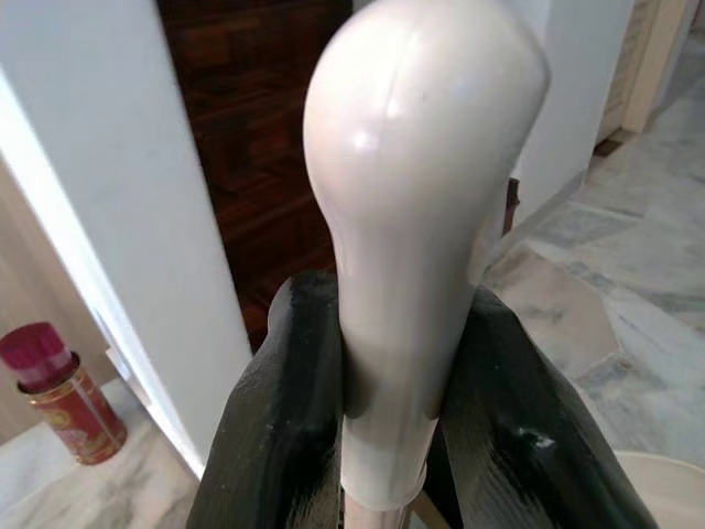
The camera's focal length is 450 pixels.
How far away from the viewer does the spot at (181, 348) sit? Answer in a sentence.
It's 632 mm away.
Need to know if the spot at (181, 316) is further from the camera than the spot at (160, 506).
No
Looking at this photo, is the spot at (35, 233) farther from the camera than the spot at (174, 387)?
Yes
